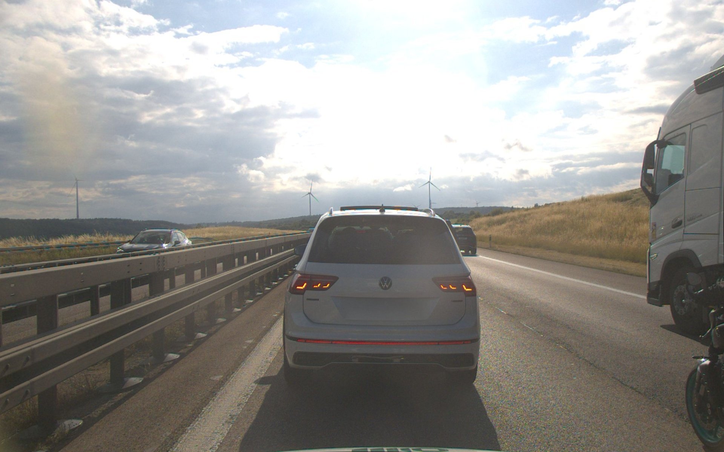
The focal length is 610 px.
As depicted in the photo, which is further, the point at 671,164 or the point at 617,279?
the point at 617,279

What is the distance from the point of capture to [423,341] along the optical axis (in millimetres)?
4953

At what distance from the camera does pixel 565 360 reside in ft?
22.9

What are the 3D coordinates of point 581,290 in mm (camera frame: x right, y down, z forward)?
(5199, 1580, 14828)

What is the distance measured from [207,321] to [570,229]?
154 ft

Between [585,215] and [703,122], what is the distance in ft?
176

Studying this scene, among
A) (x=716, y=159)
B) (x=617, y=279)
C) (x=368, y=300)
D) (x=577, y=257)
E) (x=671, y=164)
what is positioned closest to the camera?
(x=368, y=300)

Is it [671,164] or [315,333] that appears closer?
[315,333]

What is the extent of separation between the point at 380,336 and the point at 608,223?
166ft

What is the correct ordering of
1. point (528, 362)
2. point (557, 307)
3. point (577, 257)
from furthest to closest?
point (577, 257)
point (557, 307)
point (528, 362)

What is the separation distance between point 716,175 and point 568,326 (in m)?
2.89

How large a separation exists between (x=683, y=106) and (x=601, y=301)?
4.64 m

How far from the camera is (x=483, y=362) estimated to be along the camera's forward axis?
502cm

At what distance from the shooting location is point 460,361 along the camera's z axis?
500 cm

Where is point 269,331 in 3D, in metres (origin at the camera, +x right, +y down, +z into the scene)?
(-1.42, 1.50, 8.77)

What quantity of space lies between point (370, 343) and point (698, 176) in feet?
20.6

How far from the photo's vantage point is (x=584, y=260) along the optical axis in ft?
93.7

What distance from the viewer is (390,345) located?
4.91 meters

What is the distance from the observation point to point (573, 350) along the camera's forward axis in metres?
7.52

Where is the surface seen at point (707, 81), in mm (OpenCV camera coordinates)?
(4929, -1946, 8834)

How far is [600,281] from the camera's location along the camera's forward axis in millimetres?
17747

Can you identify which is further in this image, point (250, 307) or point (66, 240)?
point (66, 240)

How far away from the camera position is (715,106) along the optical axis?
8.51 m
